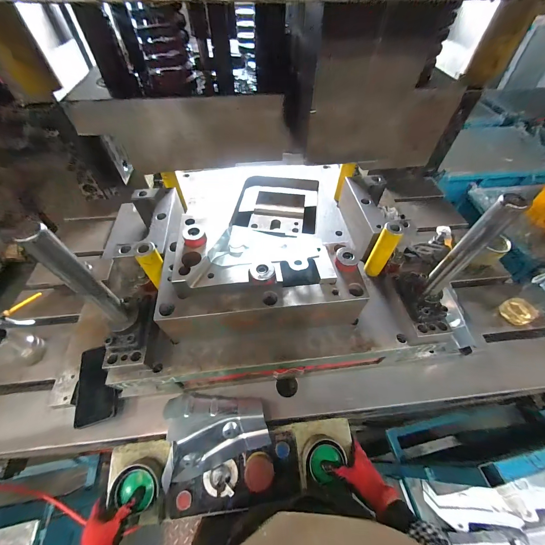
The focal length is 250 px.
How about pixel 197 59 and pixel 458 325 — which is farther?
pixel 458 325

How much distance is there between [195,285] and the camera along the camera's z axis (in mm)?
418

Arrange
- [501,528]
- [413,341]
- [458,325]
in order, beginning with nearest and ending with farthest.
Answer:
[413,341] → [458,325] → [501,528]

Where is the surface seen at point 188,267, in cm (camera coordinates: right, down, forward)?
(-14.2, -0.8, 41.7)

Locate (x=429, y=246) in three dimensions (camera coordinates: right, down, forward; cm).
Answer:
(48.6, -8.0, 76.1)

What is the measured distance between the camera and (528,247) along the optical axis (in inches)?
57.56

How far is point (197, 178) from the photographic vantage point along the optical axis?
2.710 ft

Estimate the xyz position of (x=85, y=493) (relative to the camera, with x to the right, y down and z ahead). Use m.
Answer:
(-0.613, 0.726, 0.805)

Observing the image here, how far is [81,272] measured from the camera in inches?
13.10

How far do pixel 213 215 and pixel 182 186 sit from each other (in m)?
0.187

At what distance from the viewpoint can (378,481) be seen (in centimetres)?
44.3

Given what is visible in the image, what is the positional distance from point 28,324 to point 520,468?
114.8 centimetres

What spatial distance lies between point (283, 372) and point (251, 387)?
104 millimetres

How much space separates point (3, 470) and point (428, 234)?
1.304m

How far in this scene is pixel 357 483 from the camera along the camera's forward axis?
0.444 m

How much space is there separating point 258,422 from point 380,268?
422 mm

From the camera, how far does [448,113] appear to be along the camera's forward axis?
234mm

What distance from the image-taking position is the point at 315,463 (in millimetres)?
482

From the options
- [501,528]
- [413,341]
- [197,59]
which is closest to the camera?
[197,59]

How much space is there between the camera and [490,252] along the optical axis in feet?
2.288

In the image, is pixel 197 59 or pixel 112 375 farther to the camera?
pixel 112 375
